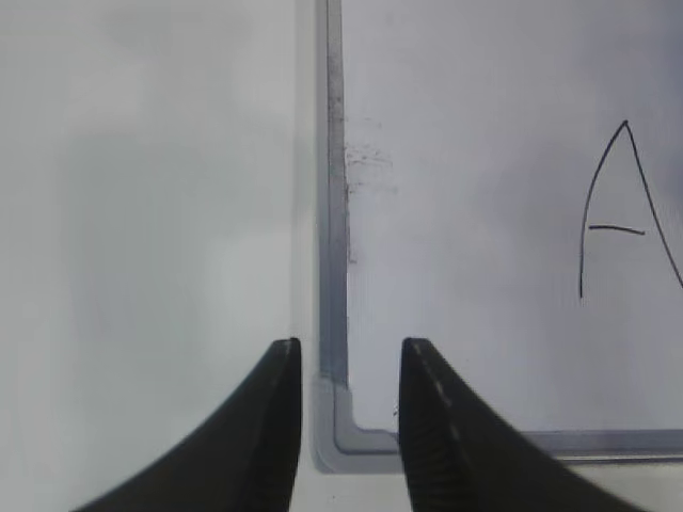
Question: Tell me how far into the scene pixel (189, 108) sits, measured from the camera.
Answer: 13.7 inches

Question: Does pixel (562, 489) appear closer to the camera than pixel (663, 75) in this picture?
Answer: yes

Question: is pixel (148, 278) closer than 6 inches to the camera
Answer: no

